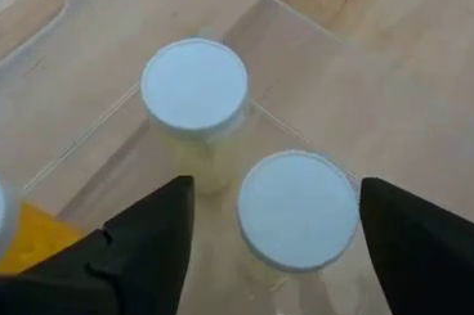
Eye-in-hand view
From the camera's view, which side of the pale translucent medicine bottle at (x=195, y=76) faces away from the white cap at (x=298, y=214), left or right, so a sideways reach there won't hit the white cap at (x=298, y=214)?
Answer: left
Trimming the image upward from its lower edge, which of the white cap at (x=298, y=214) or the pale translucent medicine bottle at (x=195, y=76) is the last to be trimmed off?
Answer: the pale translucent medicine bottle
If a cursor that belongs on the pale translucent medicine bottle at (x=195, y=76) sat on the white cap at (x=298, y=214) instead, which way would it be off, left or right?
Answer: right
